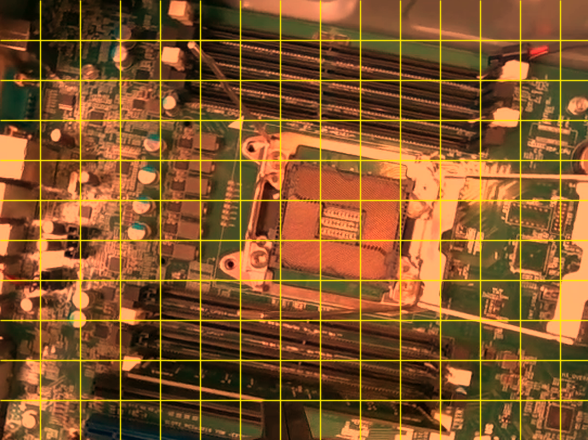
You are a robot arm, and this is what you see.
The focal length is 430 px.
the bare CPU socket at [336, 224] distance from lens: 8in
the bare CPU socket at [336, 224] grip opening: 2in
